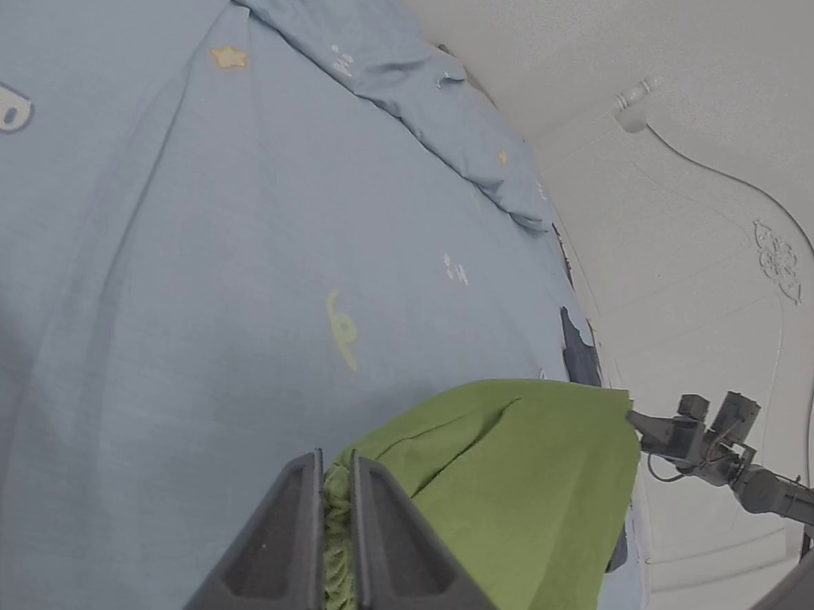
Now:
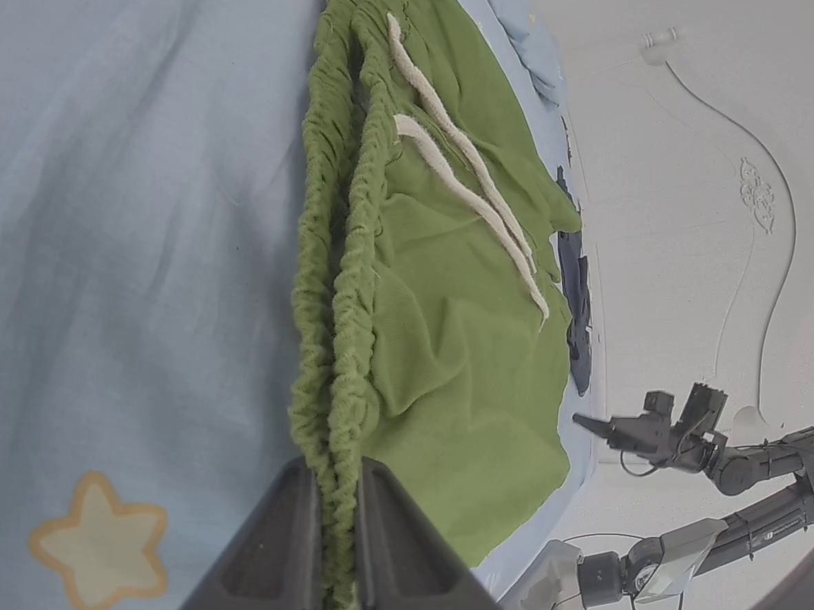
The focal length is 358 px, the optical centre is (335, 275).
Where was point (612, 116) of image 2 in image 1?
[603, 205]
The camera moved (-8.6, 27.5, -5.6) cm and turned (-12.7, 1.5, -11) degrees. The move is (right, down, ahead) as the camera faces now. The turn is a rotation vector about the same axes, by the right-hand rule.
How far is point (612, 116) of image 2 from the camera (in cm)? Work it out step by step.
In image 1: (603, 205)
Lens distortion: too large to triangulate
Estimated depth ≈ 95.1 cm
